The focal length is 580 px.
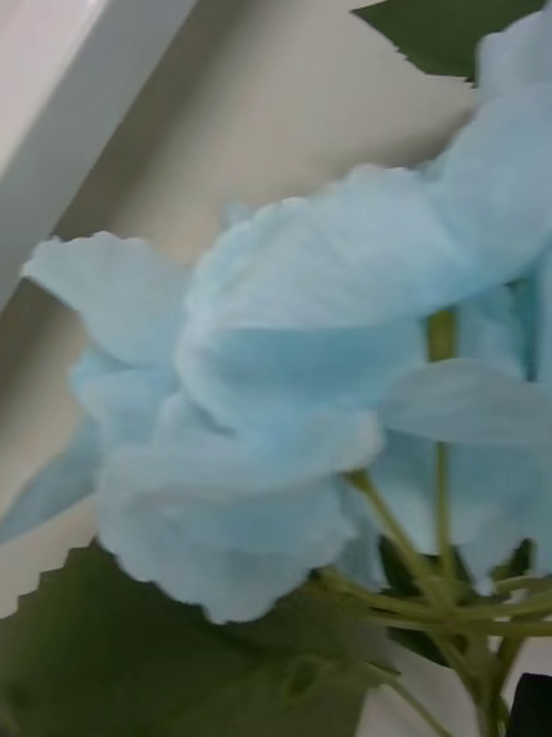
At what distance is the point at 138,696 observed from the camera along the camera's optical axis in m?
0.13

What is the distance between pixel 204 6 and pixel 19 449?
117 mm

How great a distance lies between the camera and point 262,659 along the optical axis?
0.455 feet

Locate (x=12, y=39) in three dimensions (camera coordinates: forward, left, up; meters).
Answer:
(0.102, 0.046, 0.057)

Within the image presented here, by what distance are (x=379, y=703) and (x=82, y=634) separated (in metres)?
0.08

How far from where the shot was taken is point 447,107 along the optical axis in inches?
5.76

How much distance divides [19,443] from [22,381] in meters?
0.01

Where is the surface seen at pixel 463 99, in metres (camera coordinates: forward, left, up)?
(0.147, -0.046, 0.065)

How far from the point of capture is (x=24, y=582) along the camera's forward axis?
0.455 feet

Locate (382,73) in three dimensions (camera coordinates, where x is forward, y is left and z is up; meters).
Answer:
(0.146, -0.026, 0.072)

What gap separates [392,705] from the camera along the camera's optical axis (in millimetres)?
141

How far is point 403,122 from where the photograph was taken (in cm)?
14.6

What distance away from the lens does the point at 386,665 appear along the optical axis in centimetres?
14.1

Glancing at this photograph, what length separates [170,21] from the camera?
0.12 metres

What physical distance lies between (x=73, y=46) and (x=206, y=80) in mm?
49

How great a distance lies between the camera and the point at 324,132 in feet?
0.47

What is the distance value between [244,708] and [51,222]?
12.0 cm
